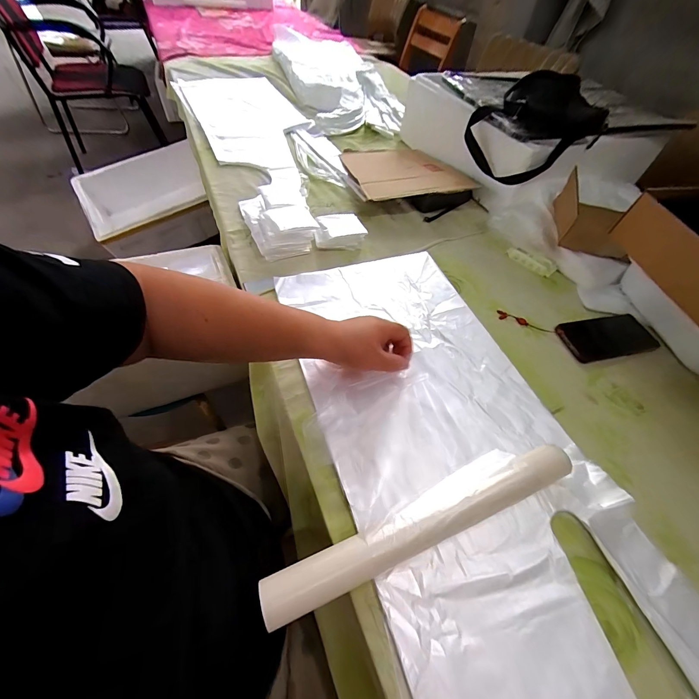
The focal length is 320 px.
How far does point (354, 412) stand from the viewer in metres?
0.400

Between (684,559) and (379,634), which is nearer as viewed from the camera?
(379,634)

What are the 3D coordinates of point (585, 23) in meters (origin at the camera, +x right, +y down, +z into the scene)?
(1.118, -1.545, 1.502)

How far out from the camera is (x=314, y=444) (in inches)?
15.19

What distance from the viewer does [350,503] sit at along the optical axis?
14.14 inches

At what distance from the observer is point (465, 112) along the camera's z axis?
0.736 m

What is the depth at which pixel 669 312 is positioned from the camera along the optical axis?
0.552 m

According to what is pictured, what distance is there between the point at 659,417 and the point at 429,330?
0.349 metres

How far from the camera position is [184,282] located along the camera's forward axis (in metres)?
0.335

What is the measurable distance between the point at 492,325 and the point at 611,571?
347mm

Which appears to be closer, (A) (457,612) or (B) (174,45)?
(A) (457,612)

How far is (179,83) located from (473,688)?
162.7 centimetres

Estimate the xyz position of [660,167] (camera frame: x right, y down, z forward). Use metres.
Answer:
(0.825, -0.483, 0.841)

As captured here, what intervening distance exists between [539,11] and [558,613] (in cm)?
241.1

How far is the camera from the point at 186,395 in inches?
24.38

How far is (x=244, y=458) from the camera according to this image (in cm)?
47.6

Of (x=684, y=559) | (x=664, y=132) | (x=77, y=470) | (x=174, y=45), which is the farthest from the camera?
(x=174, y=45)

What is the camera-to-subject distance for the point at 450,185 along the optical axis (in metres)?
0.685

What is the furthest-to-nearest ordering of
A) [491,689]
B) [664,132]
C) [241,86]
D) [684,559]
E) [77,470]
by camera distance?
[241,86] → [664,132] → [684,559] → [491,689] → [77,470]

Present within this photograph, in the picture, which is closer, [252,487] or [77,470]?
[77,470]

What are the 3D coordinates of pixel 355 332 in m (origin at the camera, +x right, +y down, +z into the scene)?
(0.008, -0.022, 0.410)

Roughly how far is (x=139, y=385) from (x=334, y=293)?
371 mm

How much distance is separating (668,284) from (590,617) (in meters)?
0.559
